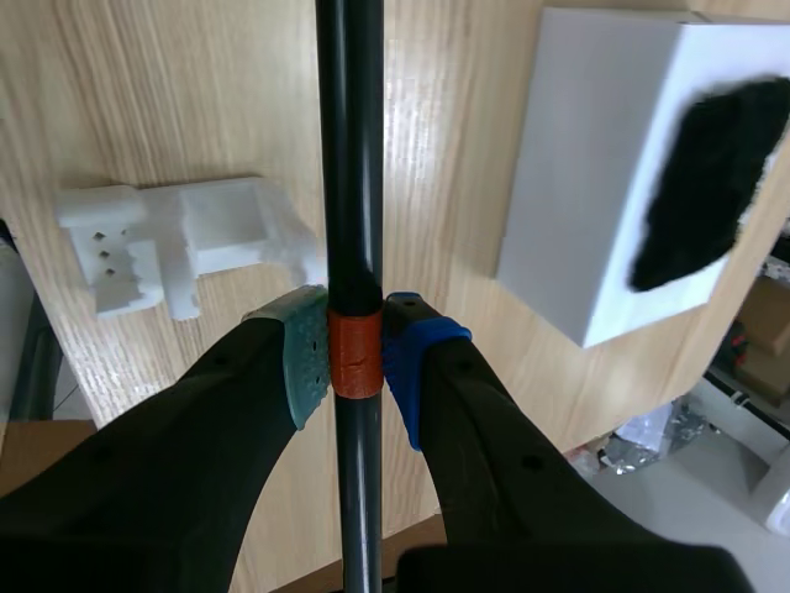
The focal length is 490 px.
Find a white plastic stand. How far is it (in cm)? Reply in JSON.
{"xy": [187, 241], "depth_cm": 17.8}
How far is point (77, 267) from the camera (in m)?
0.193
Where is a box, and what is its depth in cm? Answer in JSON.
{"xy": [582, 187], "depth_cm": 22.8}
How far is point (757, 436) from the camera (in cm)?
188.9
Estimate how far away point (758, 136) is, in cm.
20.9
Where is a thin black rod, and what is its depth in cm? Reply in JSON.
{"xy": [351, 148], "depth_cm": 8.9}
